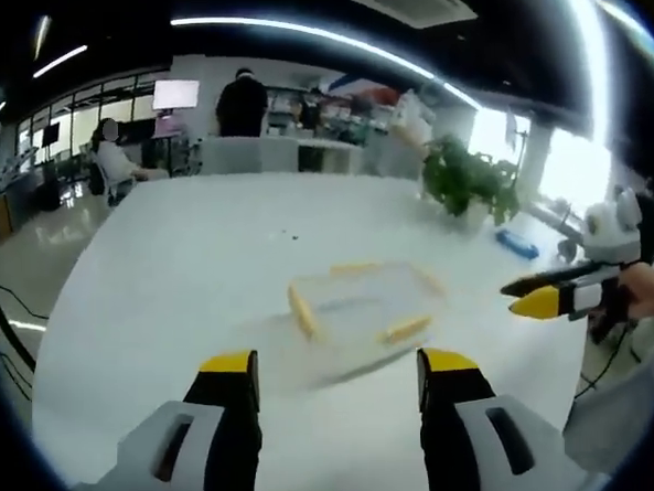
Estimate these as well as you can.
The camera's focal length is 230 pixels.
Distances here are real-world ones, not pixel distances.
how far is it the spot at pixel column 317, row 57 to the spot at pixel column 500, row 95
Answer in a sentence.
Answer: The spot at pixel column 317, row 57 and the spot at pixel column 500, row 95 are 139.1 inches apart.
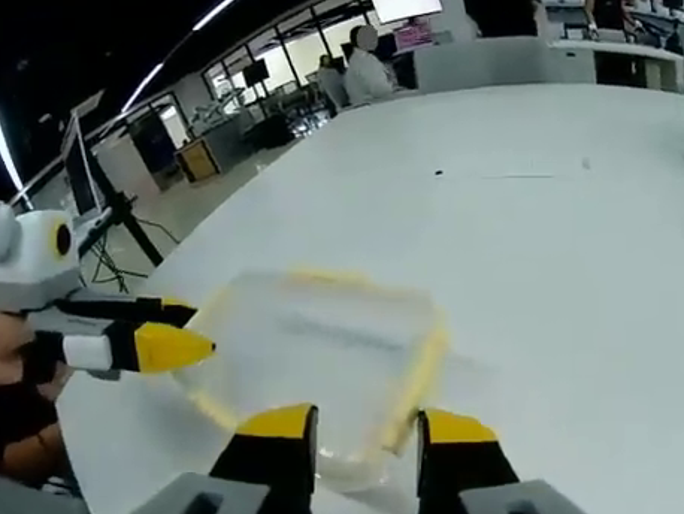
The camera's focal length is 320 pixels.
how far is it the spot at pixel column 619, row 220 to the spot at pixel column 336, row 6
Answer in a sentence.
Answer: The spot at pixel column 619, row 220 and the spot at pixel column 336, row 6 are 208.5 inches apart.
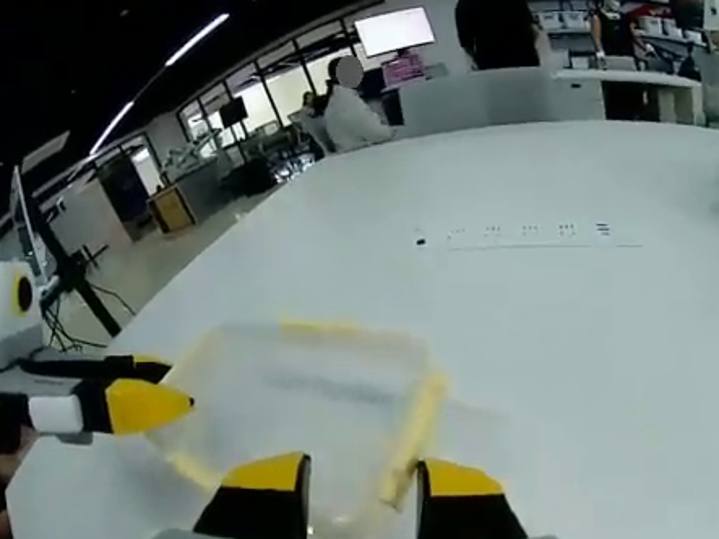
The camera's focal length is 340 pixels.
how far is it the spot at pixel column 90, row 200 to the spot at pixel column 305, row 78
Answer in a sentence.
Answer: The spot at pixel column 90, row 200 and the spot at pixel column 305, row 78 are 158.1 inches apart.
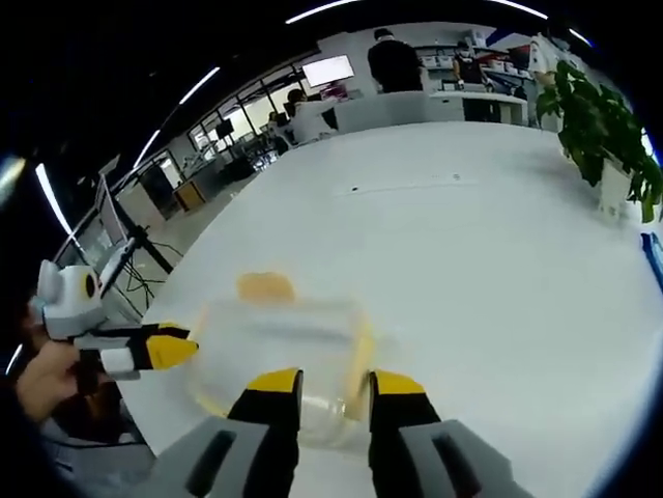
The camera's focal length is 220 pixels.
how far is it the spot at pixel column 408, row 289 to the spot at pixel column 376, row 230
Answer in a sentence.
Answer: The spot at pixel column 408, row 289 and the spot at pixel column 376, row 230 are 4.5 inches apart.
